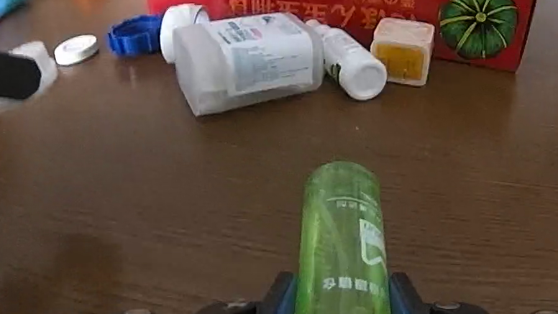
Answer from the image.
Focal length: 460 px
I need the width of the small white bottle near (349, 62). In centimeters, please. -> 2.9
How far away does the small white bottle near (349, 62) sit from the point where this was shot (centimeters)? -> 28.3
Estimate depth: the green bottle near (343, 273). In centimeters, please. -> 12.7
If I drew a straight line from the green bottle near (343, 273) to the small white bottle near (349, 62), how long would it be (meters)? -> 0.183
